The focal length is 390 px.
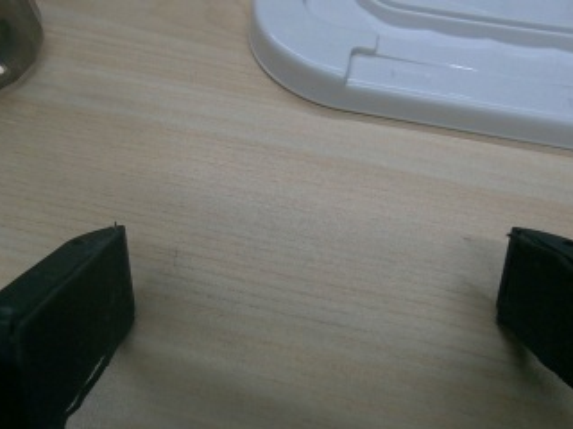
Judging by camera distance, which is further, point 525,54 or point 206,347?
point 525,54

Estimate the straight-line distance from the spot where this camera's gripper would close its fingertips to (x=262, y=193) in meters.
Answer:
0.02

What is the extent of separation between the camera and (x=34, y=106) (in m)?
0.13

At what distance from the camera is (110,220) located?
108mm

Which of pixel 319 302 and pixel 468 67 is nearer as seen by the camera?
pixel 319 302

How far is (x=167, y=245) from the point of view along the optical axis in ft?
0.34

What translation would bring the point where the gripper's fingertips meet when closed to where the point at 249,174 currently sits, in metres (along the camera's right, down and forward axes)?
(-0.018, -0.021, 0.003)

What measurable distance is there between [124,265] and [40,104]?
0.269 ft

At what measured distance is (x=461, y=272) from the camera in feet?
0.34

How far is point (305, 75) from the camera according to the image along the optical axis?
4.83 inches

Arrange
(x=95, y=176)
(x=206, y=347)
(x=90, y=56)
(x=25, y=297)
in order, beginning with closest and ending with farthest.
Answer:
1. (x=25, y=297)
2. (x=206, y=347)
3. (x=95, y=176)
4. (x=90, y=56)

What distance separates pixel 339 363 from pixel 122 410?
51 mm

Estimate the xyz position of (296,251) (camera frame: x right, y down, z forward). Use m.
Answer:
(0.003, 0.010, 0.105)

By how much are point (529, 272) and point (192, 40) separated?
0.423ft

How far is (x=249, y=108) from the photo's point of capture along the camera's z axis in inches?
5.00

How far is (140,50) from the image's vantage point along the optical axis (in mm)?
139

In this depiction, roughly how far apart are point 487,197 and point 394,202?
28 millimetres

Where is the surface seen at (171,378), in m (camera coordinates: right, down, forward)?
(-0.027, 0.038, 0.090)

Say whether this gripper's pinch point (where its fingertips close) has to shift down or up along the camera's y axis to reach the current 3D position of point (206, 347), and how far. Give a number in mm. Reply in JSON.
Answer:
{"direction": "down", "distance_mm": 24}

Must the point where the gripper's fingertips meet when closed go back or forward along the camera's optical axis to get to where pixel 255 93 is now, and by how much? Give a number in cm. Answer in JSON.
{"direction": "forward", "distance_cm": 1.8}

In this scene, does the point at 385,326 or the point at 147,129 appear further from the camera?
the point at 147,129

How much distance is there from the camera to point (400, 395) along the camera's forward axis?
8.9 cm

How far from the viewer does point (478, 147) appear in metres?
0.12

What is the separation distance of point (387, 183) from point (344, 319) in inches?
1.68

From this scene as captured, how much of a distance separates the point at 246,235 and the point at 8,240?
65 mm

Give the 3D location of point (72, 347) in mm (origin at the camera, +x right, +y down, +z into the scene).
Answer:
(-36, 22, 64)

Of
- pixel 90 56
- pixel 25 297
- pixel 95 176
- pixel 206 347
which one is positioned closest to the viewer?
pixel 25 297
